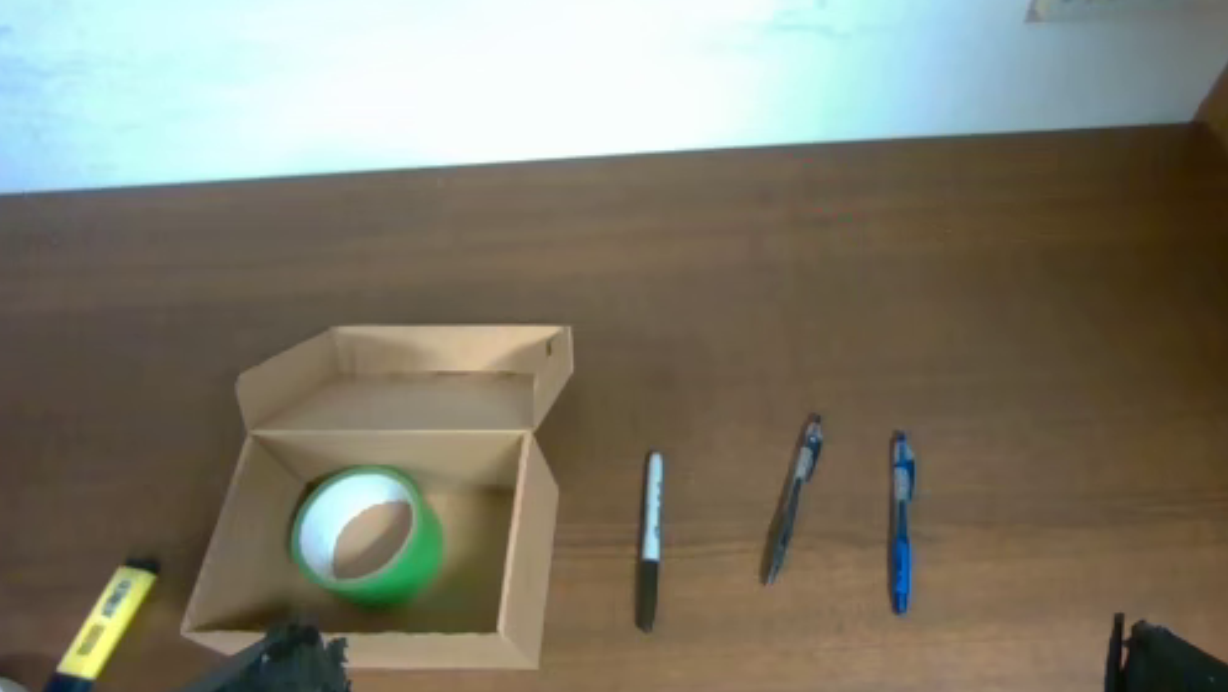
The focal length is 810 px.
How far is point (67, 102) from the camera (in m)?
0.70
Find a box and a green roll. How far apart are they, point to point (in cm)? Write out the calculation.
Box: at (418, 399), depth ≈ 59.6 cm
Green roll: at (364, 488), depth ≈ 58.2 cm
Difference in the image plane ≈ 7.3 cm
Depth difference = 59.6 − 58.2 = 1.4 cm
Distance = √(difference in the image plane² + depth difference²) = √(7.3² + 1.4²) = 7.4 cm
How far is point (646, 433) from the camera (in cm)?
64.3
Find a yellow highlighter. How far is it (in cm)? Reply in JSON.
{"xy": [132, 582], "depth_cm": 56.8}
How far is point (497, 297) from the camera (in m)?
0.71
